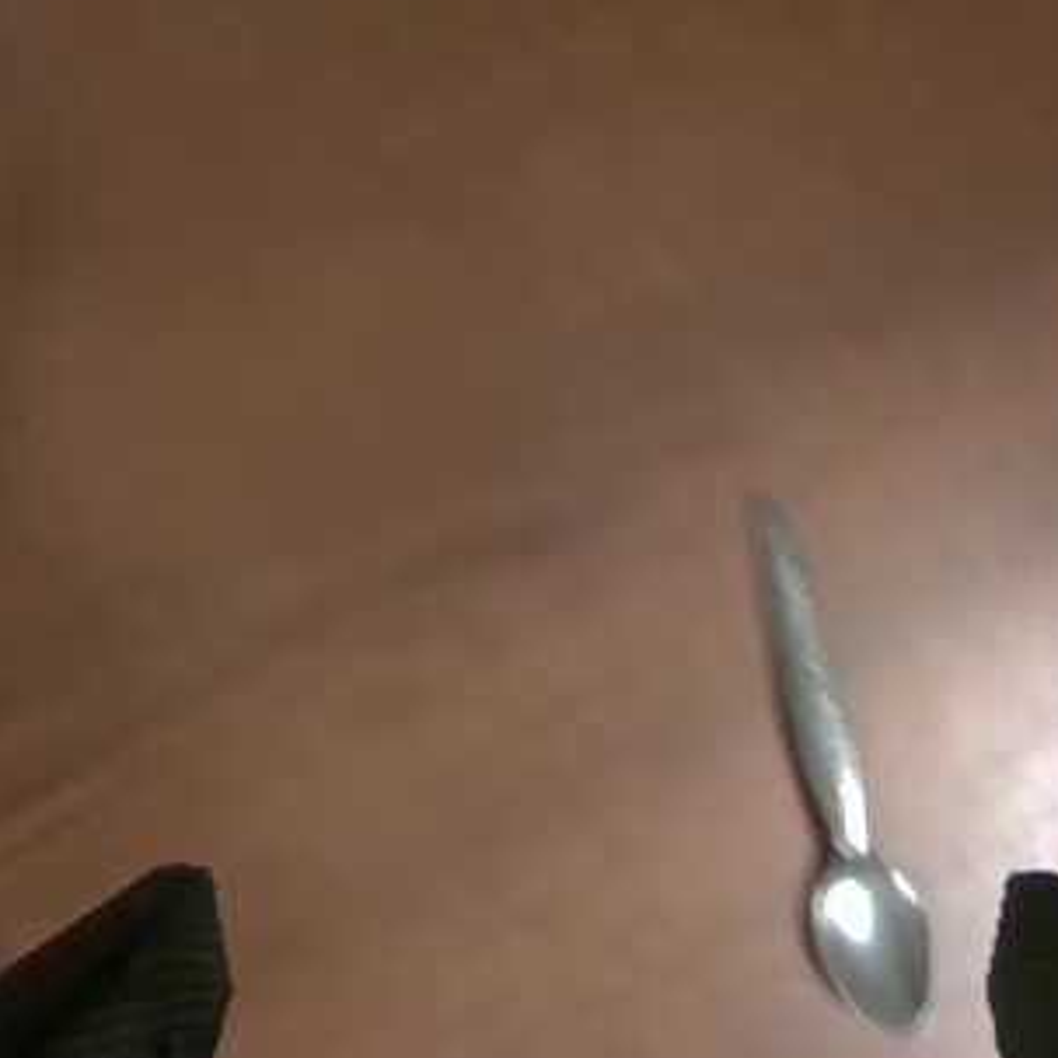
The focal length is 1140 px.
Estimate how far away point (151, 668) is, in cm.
25.8
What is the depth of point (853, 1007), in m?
0.28
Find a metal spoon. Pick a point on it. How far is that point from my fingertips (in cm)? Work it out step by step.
Where the fingertips would meet: at (591, 925), depth ≈ 9.5 cm
Metal spoon: at (871, 927), depth ≈ 27.9 cm
Forward = object depth − fingertip depth = 27.9 − 9.5 = 18.4 cm
Right of the fingertips ≈ 6.9 cm
Down from the fingertips ≈ 6.8 cm
Total distance = √(forward² + right² + down²) = √(18.4² + 6.9² + 6.8²) = 20.8 cm
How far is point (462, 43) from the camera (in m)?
0.26
